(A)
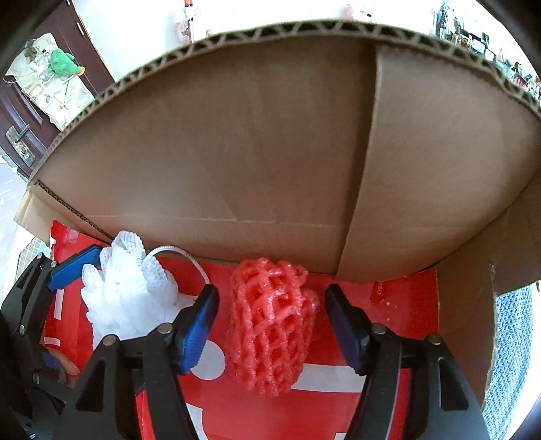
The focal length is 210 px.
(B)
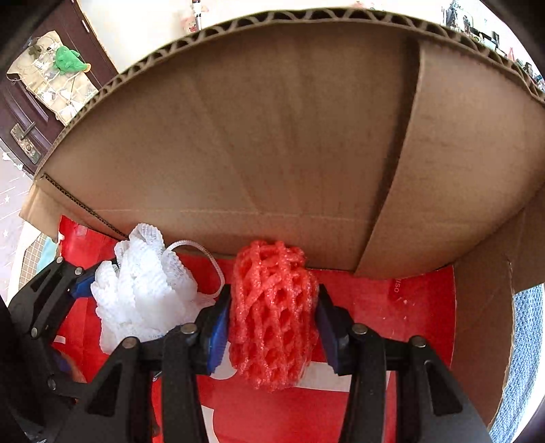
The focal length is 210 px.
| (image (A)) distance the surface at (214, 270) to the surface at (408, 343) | 5.2 inches |
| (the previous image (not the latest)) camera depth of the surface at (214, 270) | 5.9 inches |
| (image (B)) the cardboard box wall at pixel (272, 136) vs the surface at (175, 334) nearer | the cardboard box wall at pixel (272, 136) |
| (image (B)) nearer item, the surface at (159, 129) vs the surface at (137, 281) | the surface at (159, 129) |
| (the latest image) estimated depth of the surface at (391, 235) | 3.1 inches |
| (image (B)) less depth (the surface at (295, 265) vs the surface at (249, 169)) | the surface at (249, 169) |
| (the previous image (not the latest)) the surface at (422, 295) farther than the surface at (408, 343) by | 1.6 inches |
